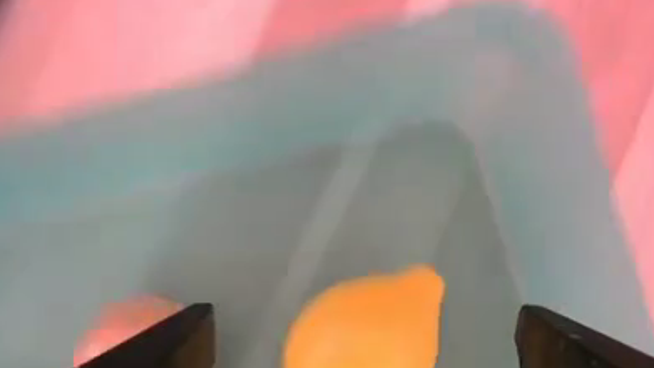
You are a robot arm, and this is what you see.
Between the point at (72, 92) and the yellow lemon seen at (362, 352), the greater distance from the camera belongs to the point at (72, 92).
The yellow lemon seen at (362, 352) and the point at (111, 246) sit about 10 centimetres from each other.
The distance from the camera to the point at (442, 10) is 21 centimetres.
